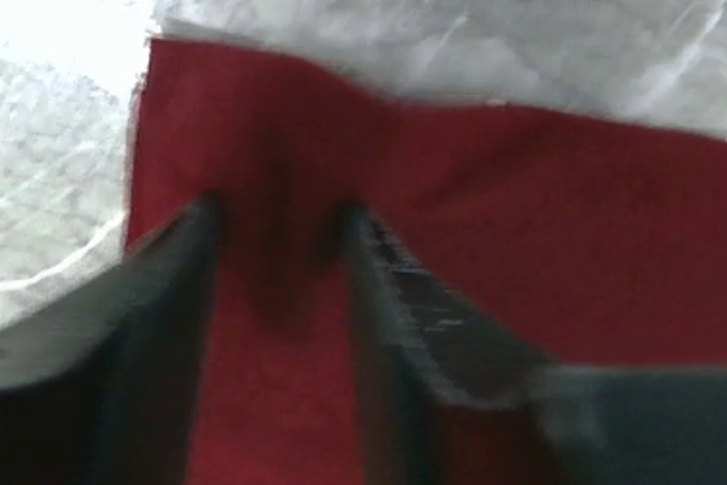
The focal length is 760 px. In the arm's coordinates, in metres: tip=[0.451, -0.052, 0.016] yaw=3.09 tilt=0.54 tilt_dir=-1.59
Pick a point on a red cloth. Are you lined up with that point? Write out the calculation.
Red cloth: at (617, 242)
Going straight down, the gripper lands at: (278, 219)
Error right in the image ≈ 0.066 m
Error up in the image ≈ -0.003 m
Image right, in the arm's axes = (cos(yaw), sin(yaw)) = (cos(3.09), sin(3.09)) = (-0.999, 0.052)
Image up, in the arm's axes = (-sin(yaw), cos(yaw)) = (-0.052, -0.999)
Move = error right * image right + error up * image up = 0.066 * (-0.999, 0.052) + (-0.003) * (-0.052, -0.999) = (-0.066, 0.006) m
Goal = tip + move = (0.451, -0.052) + (-0.066, 0.006) = (0.385, -0.046) m
Distance to move = sqrt((-0.066)^2 + 0.006^2) = 0.066 m
Lined up (within 0.02 m)? 0.066 >= 0.02, so no
